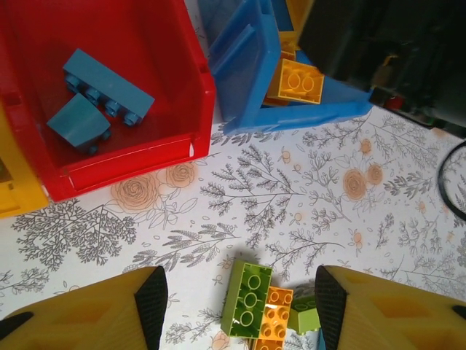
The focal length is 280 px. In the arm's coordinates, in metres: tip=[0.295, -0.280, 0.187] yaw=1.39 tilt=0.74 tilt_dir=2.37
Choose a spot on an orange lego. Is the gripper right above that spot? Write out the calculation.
Orange lego: pixel (274, 322)
Spot straight below the gripper: (151, 241)
Error right in the picture ≈ 0.112 m
Error up in the picture ≈ -0.079 m
Picture right, in the arm's axes = (cos(yaw), sin(yaw)) = (cos(1.39), sin(1.39)) = (0.180, 0.984)
Picture up, in the arm's axes = (-sin(yaw), cos(yaw)) = (-0.984, 0.180)
Move = error right × picture right + error up × picture up = 0.112 × (0.180, 0.984) + (-0.079) × (-0.984, 0.180) = (0.098, 0.096) m
Target = tip + move = (0.295, -0.280) + (0.098, 0.096) = (0.393, -0.184) m
Length of the move = √(0.098² + 0.096²) = 0.137 m
Lined up (within 0.02 m)? 0.137 ≥ 0.02, so no
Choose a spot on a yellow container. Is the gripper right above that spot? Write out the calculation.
Yellow container: pixel (14, 191)
Spot straight below the gripper: (151, 241)
Error right in the picture ≈ -0.089 m
Error up in the picture ≈ 0.038 m
Picture right, in the arm's axes = (cos(yaw), sin(yaw)) = (cos(1.39), sin(1.39)) = (0.180, 0.984)
Picture up, in the arm's axes = (-sin(yaw), cos(yaw)) = (-0.984, 0.180)
Move = error right × picture right + error up × picture up = -0.089 × (0.180, 0.984) + 0.038 × (-0.984, 0.180) = (-0.053, -0.081) m
Target = tip + move = (0.295, -0.280) + (-0.053, -0.081) = (0.242, -0.361) m
Length of the move = √((-0.053)² + (-0.081)²) = 0.097 m
Lined up (within 0.02 m)? 0.097 ≥ 0.02, so no
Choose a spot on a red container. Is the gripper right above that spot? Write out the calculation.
Red container: pixel (131, 164)
Spot straight below the gripper: (151, 241)
Error right in the picture ≈ -0.021 m
Error up in the picture ≈ 0.059 m
Picture right, in the arm's axes = (cos(yaw), sin(yaw)) = (cos(1.39), sin(1.39)) = (0.180, 0.984)
Picture up, in the arm's axes = (-sin(yaw), cos(yaw)) = (-0.984, 0.180)
Move = error right × picture right + error up × picture up = -0.021 × (0.180, 0.984) + 0.059 × (-0.984, 0.180) = (-0.062, -0.010) m
Target = tip + move = (0.295, -0.280) + (-0.062, -0.010) = (0.233, -0.290) m
Length of the move = √((-0.062)² + (-0.010)²) = 0.063 m
Lined up (within 0.02 m)? 0.063 ≥ 0.02, so no
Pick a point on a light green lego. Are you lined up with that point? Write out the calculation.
Light green lego: pixel (249, 297)
Spot straight below the gripper: (151, 241)
Error right in the picture ≈ 0.087 m
Error up in the picture ≈ -0.055 m
Picture right, in the arm's axes = (cos(yaw), sin(yaw)) = (cos(1.39), sin(1.39)) = (0.180, 0.984)
Picture up, in the arm's axes = (-sin(yaw), cos(yaw)) = (-0.984, 0.180)
Move = error right × picture right + error up × picture up = 0.087 × (0.180, 0.984) + (-0.055) × (-0.984, 0.180) = (0.070, 0.076) m
Target = tip + move = (0.295, -0.280) + (0.070, 0.076) = (0.365, -0.204) m
Length of the move = √(0.070² + 0.076²) = 0.103 m
Lined up (within 0.02 m)? 0.103 ≥ 0.02, so no
